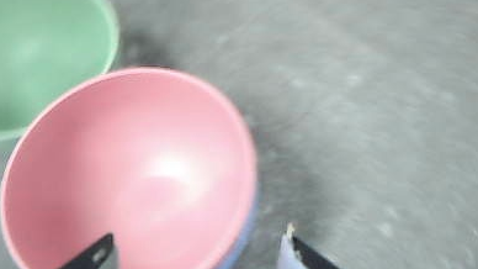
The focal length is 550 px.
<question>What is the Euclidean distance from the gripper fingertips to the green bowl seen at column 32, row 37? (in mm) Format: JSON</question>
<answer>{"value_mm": 380}</answer>
